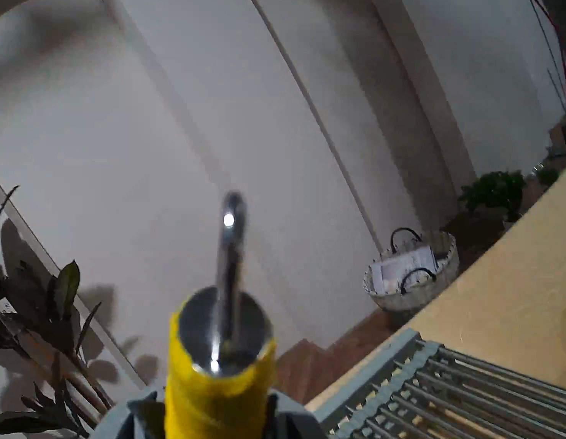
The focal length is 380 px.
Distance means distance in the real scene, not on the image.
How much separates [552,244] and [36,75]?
1.74 meters

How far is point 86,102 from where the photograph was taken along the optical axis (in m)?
1.48

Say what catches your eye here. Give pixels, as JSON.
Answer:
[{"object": "knife", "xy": [220, 404]}]

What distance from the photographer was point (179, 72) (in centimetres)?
147.3

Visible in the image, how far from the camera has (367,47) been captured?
2.09 metres

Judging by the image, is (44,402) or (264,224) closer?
(44,402)

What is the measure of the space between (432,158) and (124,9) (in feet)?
5.89

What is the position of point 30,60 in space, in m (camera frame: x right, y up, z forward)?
(-1.006, 0.683, 1.371)

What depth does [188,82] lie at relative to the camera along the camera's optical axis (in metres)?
1.49

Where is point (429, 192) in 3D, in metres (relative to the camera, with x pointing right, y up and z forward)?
(0.860, 0.167, 2.302)

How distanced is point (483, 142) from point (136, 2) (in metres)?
1.92

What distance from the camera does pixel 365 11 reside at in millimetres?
2091

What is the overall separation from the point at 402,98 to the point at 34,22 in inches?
73.37

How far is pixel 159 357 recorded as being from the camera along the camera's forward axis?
5.329 feet

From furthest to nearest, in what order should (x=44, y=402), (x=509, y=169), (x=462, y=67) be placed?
(x=509, y=169), (x=462, y=67), (x=44, y=402)

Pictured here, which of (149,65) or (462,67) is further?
(462,67)

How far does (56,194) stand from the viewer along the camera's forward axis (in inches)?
56.14

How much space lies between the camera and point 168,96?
1562 millimetres
